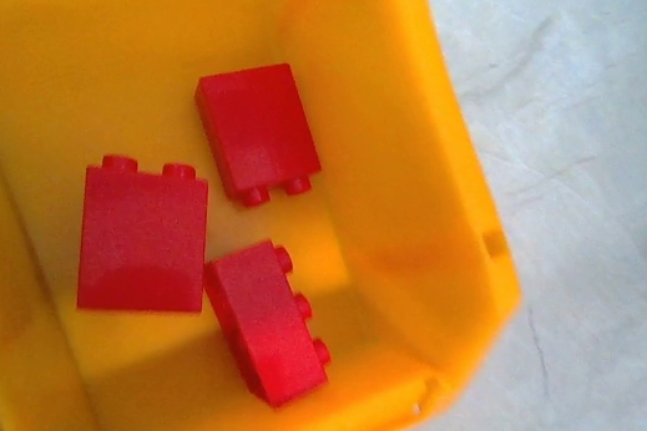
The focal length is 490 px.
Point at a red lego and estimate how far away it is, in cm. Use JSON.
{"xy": [249, 108], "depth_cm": 16.1}
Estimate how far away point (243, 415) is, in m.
0.157
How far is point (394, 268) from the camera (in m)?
0.157
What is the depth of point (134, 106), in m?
0.161
